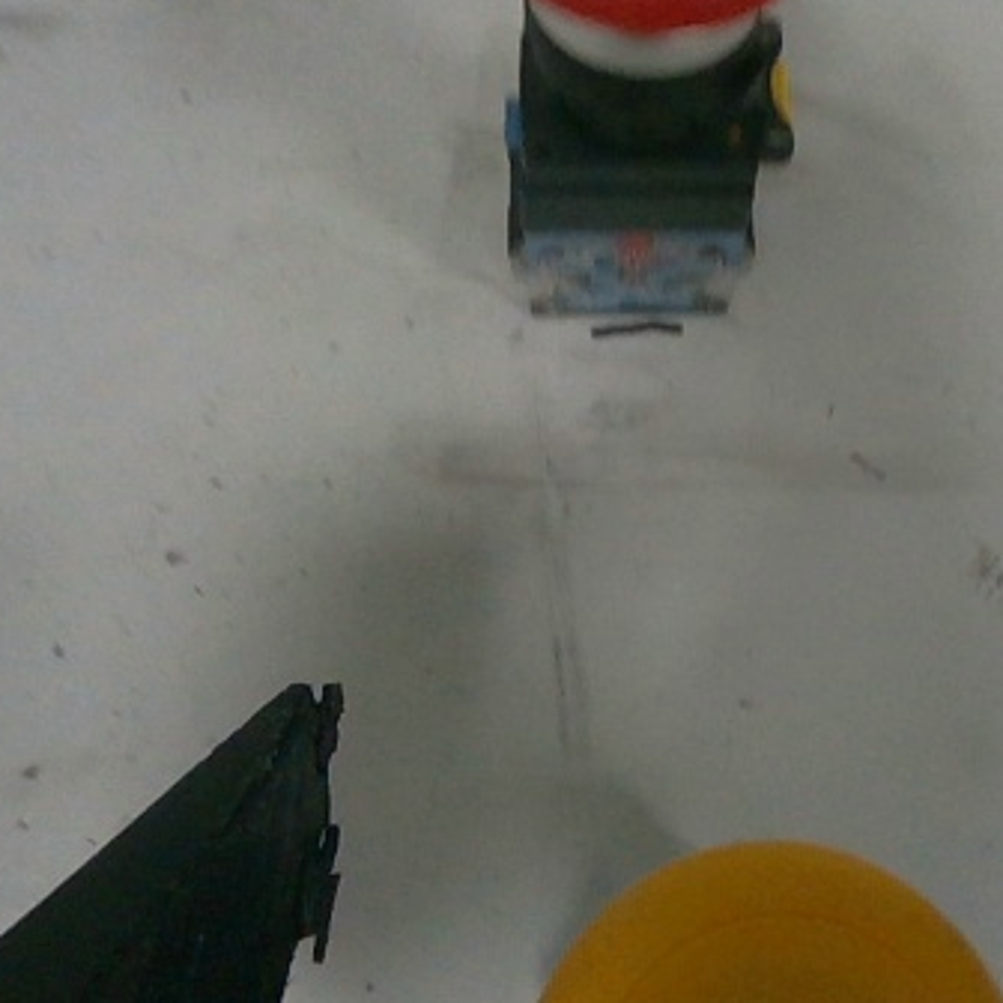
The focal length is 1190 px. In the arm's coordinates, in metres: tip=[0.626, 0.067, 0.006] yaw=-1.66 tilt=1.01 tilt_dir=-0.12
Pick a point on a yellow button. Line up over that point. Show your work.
Yellow button: at (777, 986)
Where the gripper would land: (696, 830)
Error right in the image ≈ -0.001 m
Error up in the image ≈ -0.023 m
Image right, in the arm's axes = (cos(yaw), sin(yaw)) = (cos(-1.66), sin(-1.66)) = (-0.089, -0.996)
Image up, in the arm's axes = (-sin(yaw), cos(yaw)) = (0.996, -0.089)
Move = error right × image right + error up × image up = -0.001 × (-0.089, -0.996) + (-0.023) × (0.996, -0.089) = (-0.023, 0.003) m
Goal = tip + move = (0.626, 0.067) + (-0.023, 0.003) = (0.603, 0.070) m
Length of the move = √((-0.023)² + 0.003²) = 0.023 m
Already lined up (within 0.02 m)? 0.023 ≥ 0.02, so no
